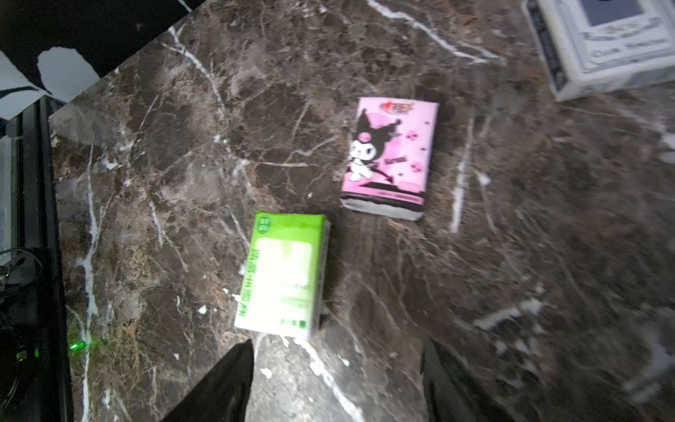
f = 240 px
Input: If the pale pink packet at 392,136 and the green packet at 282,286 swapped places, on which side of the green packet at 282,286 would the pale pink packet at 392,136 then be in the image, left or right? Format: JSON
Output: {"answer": "left"}
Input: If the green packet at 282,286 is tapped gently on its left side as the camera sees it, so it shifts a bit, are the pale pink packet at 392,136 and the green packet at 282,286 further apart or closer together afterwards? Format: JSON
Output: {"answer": "closer together"}
